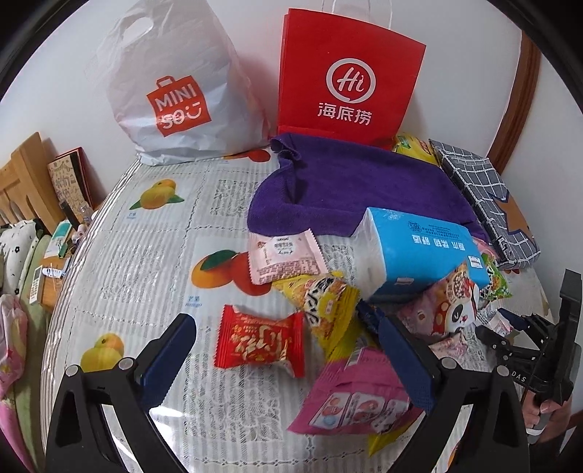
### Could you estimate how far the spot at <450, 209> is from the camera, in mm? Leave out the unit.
323

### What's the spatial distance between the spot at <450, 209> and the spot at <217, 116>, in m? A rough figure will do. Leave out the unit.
0.42

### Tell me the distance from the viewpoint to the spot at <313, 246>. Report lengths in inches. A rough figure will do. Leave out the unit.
9

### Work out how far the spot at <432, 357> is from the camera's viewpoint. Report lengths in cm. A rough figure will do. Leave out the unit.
7

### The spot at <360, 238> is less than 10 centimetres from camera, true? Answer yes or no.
no

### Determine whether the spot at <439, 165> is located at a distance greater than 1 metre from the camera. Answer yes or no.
no

